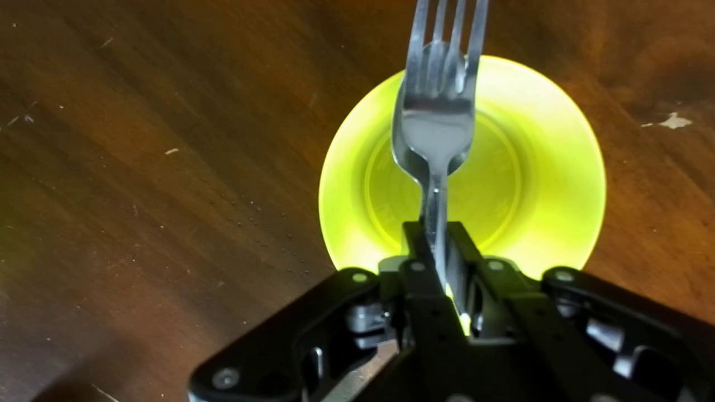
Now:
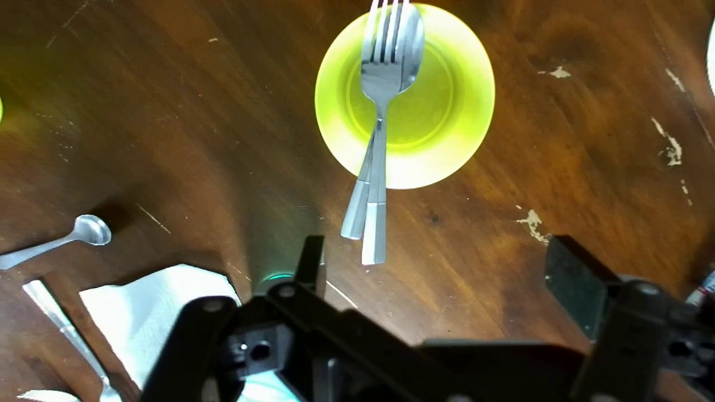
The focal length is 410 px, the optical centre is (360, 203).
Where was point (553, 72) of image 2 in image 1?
[664, 122]
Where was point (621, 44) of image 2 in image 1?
out of view
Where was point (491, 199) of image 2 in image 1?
hidden
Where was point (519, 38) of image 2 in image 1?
[606, 83]
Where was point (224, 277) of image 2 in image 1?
out of view
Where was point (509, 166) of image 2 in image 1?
[619, 263]
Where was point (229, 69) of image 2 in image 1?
[199, 186]
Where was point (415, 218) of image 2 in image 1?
hidden
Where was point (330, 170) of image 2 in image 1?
hidden
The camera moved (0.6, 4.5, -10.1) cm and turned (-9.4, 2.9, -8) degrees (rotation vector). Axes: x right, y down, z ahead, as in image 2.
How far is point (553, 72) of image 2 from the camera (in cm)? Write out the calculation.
Same point in image 1: (664, 122)
Lens distortion: small
With the camera's turn undone = (664, 122) rotated by (9.4, -2.9, 8) degrees = (656, 97)
Disparity in x = 656 - 553 = 103 px
Pixels from centre = 656 - 360 = 296 px
Depth = (focal length * move right - pixels from centre * move ahead) / disparity = (410 * 0.6 - 296 * (-10.1)) / 103 = (246 - (-2989.6)) / 103 = 3235.6 / 103 = 31.4 cm
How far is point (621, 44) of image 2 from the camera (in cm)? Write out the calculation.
Same point in image 1: out of view, so can't triangulate
Estimated depth: about 30.3 cm
